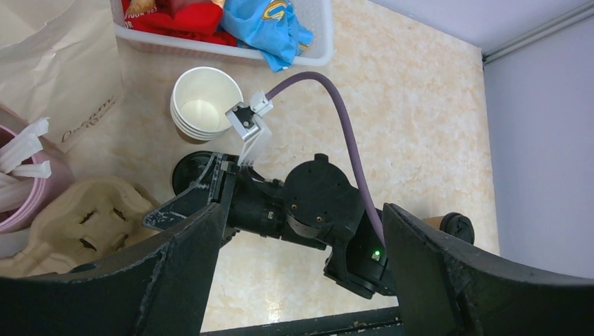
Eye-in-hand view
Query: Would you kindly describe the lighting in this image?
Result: Fairly bright and even
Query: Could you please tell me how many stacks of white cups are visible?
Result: There is one stack of white cups.
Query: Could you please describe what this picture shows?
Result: A black gripper with a purple cable reaches over a light speckled surface holding white cups, a brown paper item, a pink container and a white bin of red and blue items.
Query: Find: distance between gripper tips and the paper bag located at (56,63). Use m.
Result: roughly 0.260 meters
